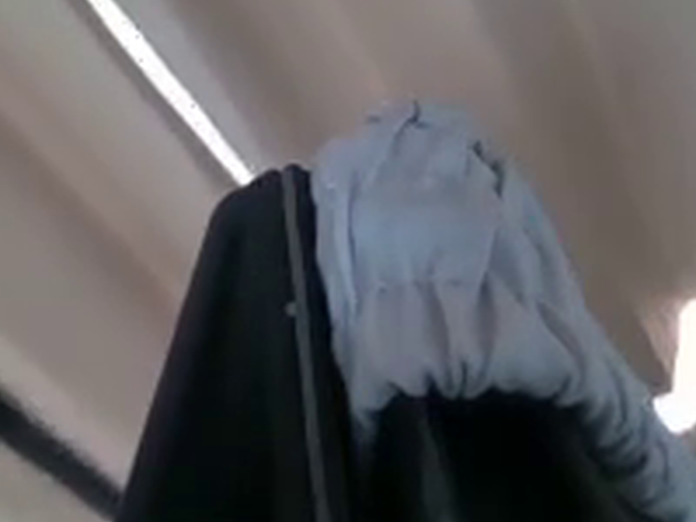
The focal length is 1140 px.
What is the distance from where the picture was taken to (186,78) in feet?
2.72

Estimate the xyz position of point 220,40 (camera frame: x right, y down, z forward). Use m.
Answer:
(-0.091, -0.160, 0.822)

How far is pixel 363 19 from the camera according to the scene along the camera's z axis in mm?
869

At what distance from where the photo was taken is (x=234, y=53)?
0.84 m

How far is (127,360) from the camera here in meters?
1.06

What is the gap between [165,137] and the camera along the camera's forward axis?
866mm

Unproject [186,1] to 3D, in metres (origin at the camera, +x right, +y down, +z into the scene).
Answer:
(-0.112, -0.180, 0.788)

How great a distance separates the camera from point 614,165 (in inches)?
42.48

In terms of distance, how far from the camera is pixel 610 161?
1.07 metres

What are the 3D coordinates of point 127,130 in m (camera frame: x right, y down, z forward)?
(-0.166, -0.099, 0.856)

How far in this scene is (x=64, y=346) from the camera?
1.01 meters

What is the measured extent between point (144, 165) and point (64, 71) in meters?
0.12

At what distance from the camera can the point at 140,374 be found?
108.1 centimetres
